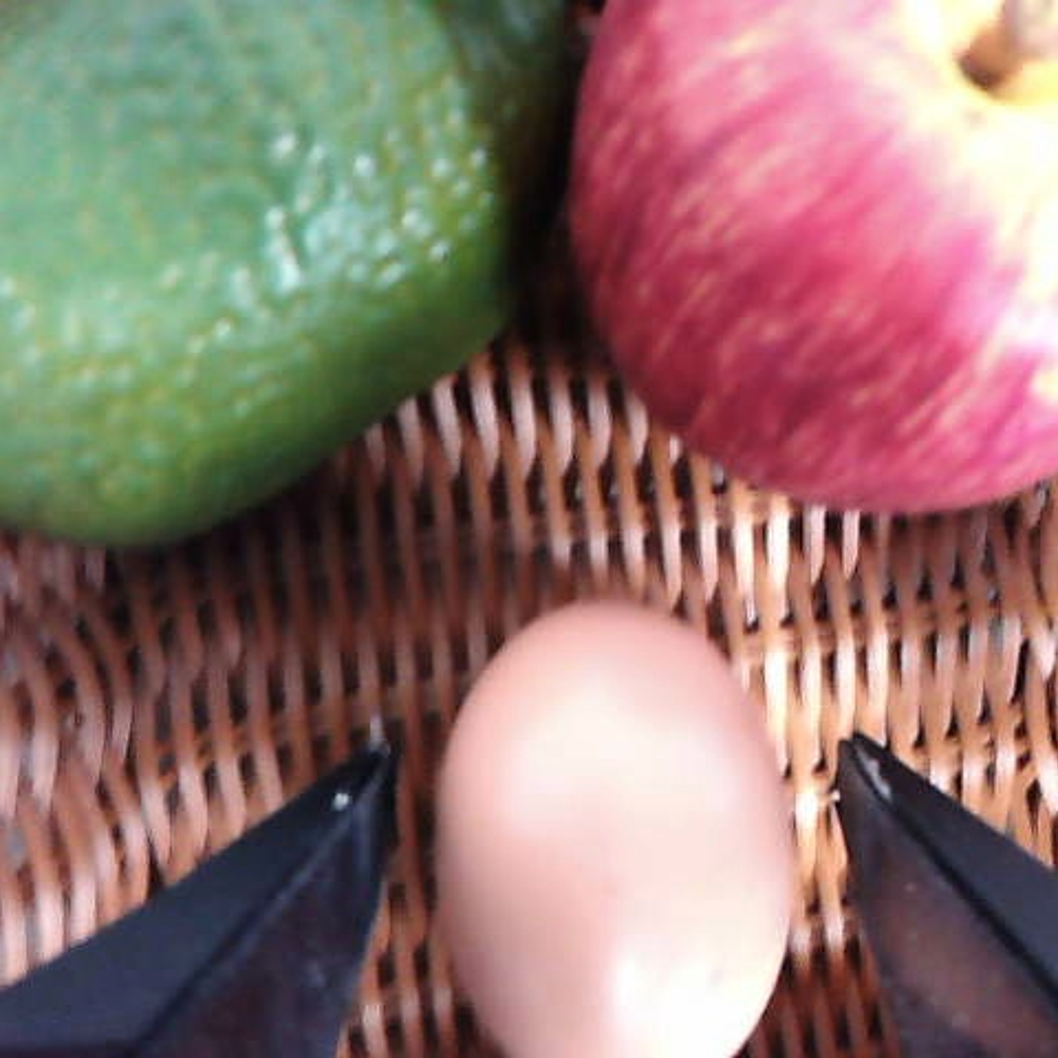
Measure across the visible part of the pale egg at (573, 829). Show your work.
True span ≈ 4.1 cm
Opposite edges: (437, 829), (790, 829)
Span in pixels = 790 - 437 = 353 px
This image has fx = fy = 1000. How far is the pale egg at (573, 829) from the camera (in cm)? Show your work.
Depth = focal length * true span / span in pixels = 1000 * 4.1 / 353 = 11.6 cm
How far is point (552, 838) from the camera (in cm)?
10.8
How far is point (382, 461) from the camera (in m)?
0.138
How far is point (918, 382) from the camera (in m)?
0.079
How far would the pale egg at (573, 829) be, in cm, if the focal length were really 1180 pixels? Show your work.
Depth = focal length * true span / span in pixels = 1180 * 4.1 / 353 = 13.7 cm
